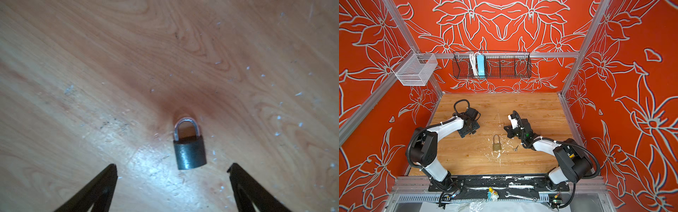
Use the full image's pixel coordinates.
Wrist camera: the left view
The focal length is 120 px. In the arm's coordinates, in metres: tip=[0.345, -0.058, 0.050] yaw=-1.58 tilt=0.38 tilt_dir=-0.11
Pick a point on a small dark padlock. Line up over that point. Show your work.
Small dark padlock: at (190, 152)
Spot straight below the gripper: (169, 147)
Gap right in the image: about 0.020 m
Gap up in the image: about 0.000 m
Image right, in the arm's axes = (cos(yaw), sin(yaw)) = (cos(-1.58), sin(-1.58)) = (-0.009, -1.000)
Image up, in the arm's axes = (-sin(yaw), cos(yaw)) = (1.000, -0.009)
Move = gap right * image right + gap up * image up = 0.020 * (-0.009, -1.000) + 0.000 * (1.000, -0.009) = (0.000, -0.020) m
Goal = tip + move = (0.345, -0.058) + (0.000, -0.020) = (0.345, -0.078) m
Length of the move = sqrt(0.000^2 + (-0.020)^2) = 0.02000 m
Already lined up (within 0.02 m)? 0.02000 >= 0.02, so no
